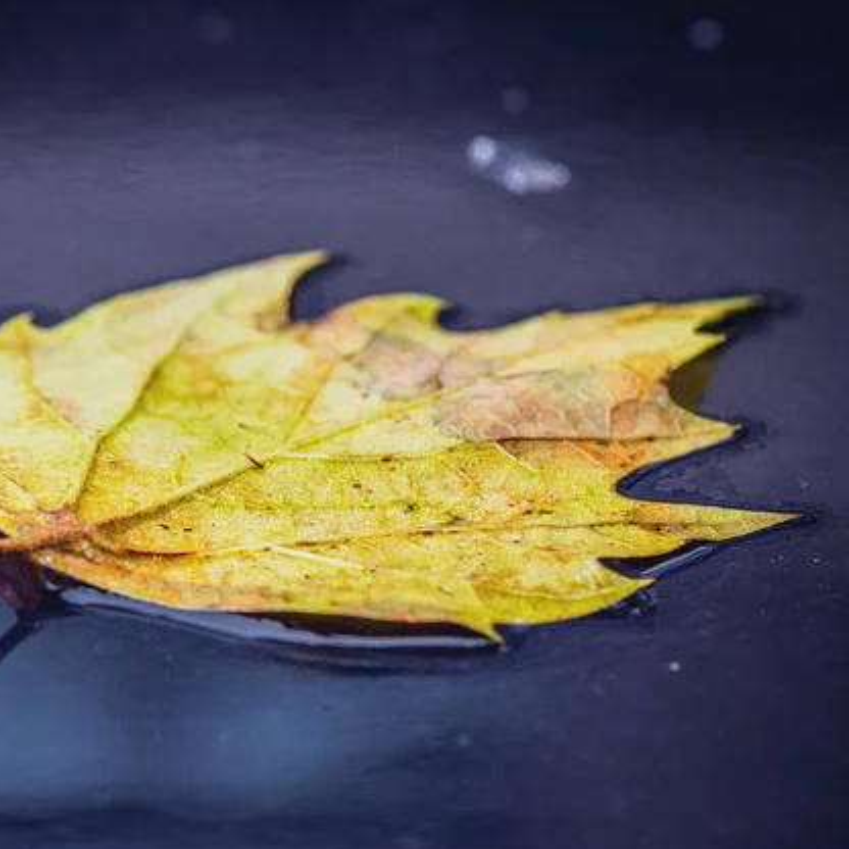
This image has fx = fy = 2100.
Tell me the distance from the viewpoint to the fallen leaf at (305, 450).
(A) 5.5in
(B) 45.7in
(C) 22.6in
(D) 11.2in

D

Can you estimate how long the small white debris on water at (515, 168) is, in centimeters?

1.9cm

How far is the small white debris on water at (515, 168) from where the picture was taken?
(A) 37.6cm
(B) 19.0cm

A

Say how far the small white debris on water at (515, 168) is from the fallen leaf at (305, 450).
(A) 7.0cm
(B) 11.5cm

B

